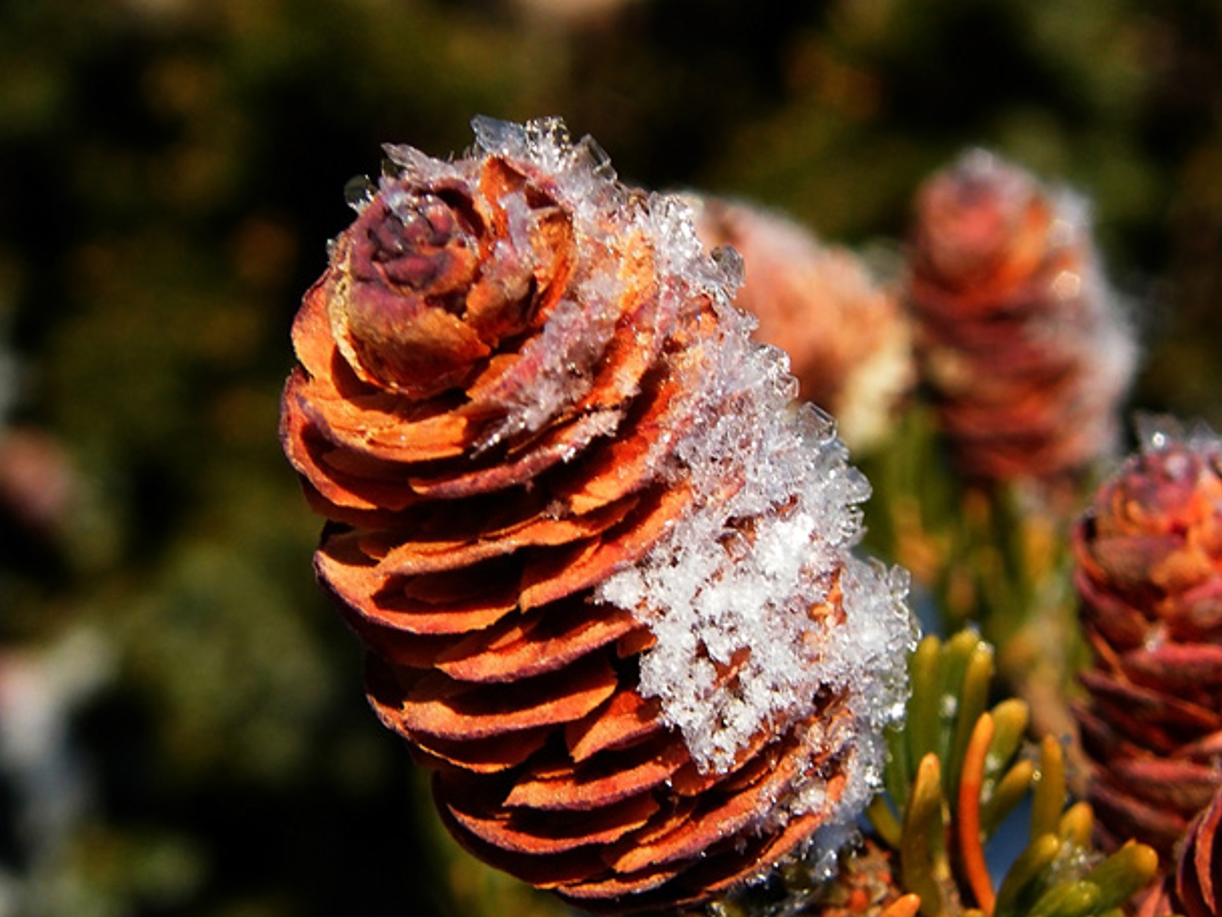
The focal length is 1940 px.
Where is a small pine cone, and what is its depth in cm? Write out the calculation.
Pixel: (589, 531)
Edges: (415, 151), (746, 881)
Size in the image = √((746 − 415)² + (881 − 151)²) = 802 px
True size ≈ 3.6 cm
Depth = focal length × true size / size in the image = 1940 × 3.6 / 802 = 8.7 cm
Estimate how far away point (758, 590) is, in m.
0.089
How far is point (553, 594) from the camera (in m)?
0.085
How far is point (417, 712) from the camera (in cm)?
8.8
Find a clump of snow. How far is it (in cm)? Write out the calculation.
Pixel: (734, 457)
Edges: (529, 125), (867, 789)
Size in the image = √((867 − 529)² + (789 − 125)²) = 745 px
True size ≈ 3.4 cm
Depth = focal length × true size / size in the image = 1940 × 3.4 / 745 = 8.9 cm
